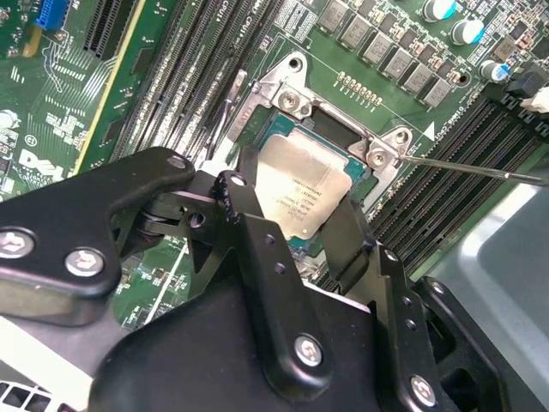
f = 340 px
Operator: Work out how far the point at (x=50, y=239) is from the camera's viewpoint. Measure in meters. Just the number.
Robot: 0.061
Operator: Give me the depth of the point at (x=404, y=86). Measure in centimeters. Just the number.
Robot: 13.8
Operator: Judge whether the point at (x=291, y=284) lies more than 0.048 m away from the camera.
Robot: Yes.
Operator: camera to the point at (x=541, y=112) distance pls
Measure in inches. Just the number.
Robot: 5.2
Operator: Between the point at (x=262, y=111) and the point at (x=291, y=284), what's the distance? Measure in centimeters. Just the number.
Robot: 9.0
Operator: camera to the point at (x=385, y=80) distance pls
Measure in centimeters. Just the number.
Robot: 14.0
